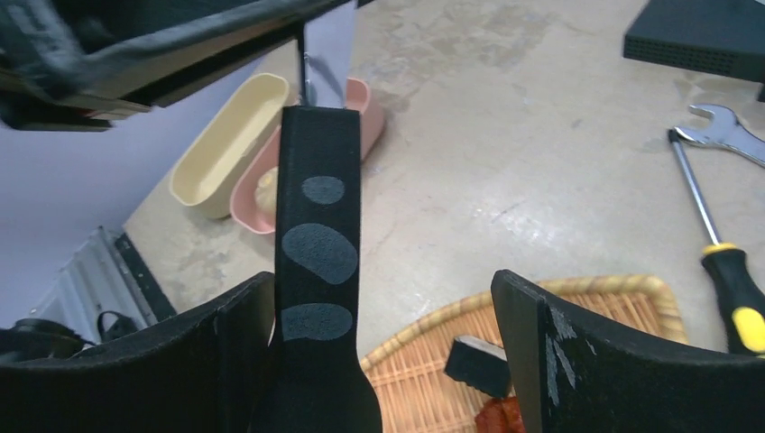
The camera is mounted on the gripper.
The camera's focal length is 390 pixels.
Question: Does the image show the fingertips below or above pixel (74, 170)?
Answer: below

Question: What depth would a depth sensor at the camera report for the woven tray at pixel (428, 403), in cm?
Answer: approximately 26.7 centimetres

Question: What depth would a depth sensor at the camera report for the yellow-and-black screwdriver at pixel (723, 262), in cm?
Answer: approximately 22.5 centimetres

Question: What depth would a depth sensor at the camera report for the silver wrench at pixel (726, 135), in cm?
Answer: approximately 26.7 centimetres

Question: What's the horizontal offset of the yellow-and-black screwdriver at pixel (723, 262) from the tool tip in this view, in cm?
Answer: right 19.6 centimetres

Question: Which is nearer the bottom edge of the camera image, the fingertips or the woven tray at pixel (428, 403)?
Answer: the woven tray at pixel (428, 403)

